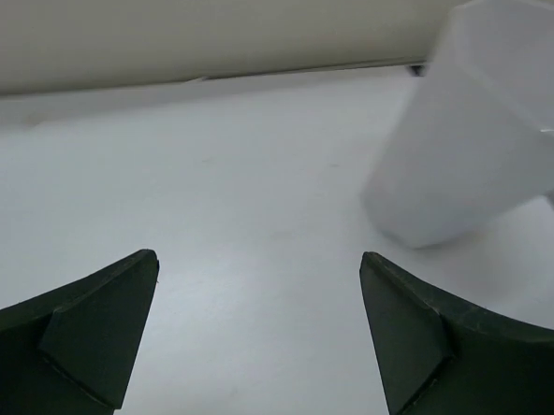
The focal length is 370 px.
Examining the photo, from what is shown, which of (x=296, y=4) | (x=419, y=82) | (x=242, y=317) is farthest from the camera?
(x=296, y=4)

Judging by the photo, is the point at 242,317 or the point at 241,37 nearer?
the point at 242,317

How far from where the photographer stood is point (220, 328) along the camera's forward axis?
45.0 cm

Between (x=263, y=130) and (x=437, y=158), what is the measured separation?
30.5 cm

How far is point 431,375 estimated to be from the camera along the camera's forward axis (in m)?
0.08

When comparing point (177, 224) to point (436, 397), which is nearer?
point (436, 397)

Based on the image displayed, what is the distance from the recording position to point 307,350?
460mm

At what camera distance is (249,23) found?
608mm

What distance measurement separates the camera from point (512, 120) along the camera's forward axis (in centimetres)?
31.7

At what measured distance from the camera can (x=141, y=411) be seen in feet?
1.28

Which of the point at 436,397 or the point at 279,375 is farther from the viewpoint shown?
the point at 279,375

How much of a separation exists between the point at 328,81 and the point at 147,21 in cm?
34.2

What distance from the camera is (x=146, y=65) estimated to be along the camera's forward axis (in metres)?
0.60

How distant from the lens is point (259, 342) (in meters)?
0.45

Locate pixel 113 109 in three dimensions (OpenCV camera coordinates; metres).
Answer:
(-0.257, -0.154, 0.575)

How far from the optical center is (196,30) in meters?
0.58

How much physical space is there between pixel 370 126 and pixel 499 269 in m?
0.32

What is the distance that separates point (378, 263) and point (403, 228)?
0.42 meters

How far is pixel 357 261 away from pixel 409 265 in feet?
0.27

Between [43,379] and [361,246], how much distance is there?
508 millimetres

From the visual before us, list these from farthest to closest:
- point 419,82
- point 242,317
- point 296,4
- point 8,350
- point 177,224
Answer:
point 296,4
point 177,224
point 242,317
point 419,82
point 8,350

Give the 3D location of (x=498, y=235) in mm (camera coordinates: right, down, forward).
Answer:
(373, 47, 621)

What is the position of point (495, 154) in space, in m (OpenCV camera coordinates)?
(0.208, -0.050, 0.352)
